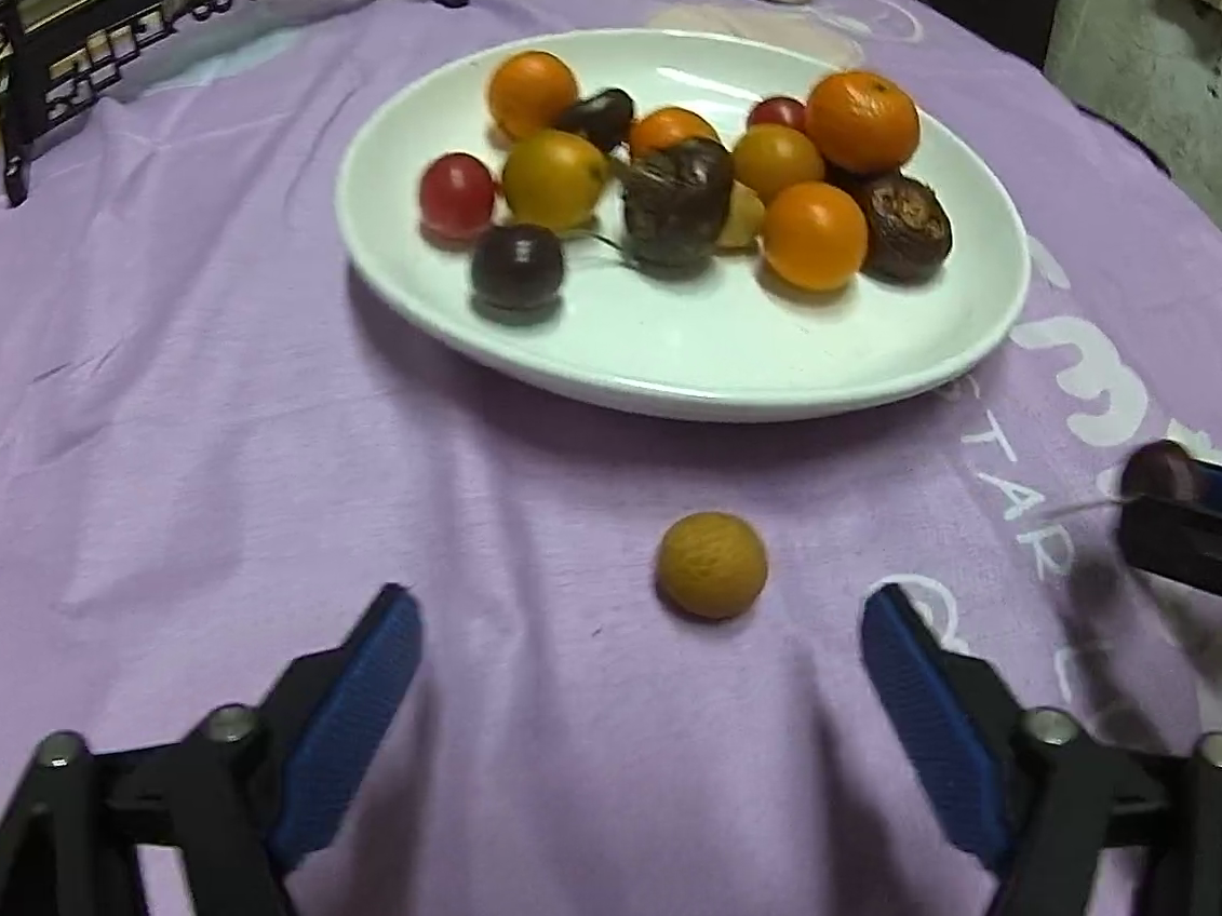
Input: To bring the cherry to the small tan round fruit located at (711, 565), is the motion to the right or to the left in the image?
(1) right
(2) left
Output: (2) left
Input: To reach the white oval plate located at (694, 364) in this image, which way should the small tan round fruit located at (711, 565) go vertically?
(1) up
(2) down
Output: (1) up
Input: Which horizontal direction does the cherry take toward the white oval plate located at (694, 364) in this image, right or left?
(1) right
(2) left
Output: (2) left
Input: Compared with the white oval plate located at (694, 364), is the cherry farther from the camera or closer to it?
(1) farther
(2) closer
Output: (2) closer
Input: Considering the gripper fingers open to 0.5 inches, is the small tan round fruit located at (711, 565) narrow enough to fit between them?
(1) Yes
(2) No
Output: (2) No
